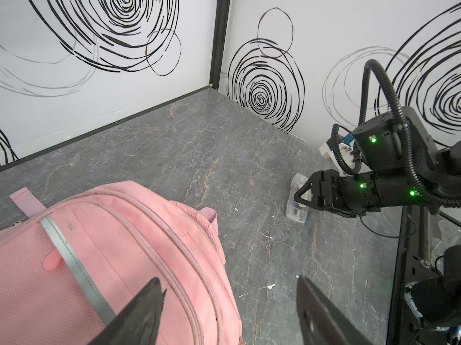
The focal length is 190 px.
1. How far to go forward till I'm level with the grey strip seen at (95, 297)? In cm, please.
5.0 cm.
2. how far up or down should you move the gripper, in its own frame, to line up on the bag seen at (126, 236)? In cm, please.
The up/down move of the end effector in its own frame that lines it up with the bag seen at (126, 236) is 6.3 cm down.
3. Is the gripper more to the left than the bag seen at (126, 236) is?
nope
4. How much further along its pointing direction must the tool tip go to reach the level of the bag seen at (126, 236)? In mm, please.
Roughly 101 mm ahead of the tips.
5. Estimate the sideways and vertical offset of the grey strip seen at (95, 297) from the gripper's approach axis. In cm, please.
It's 12.2 cm to the left and 8.3 cm down.
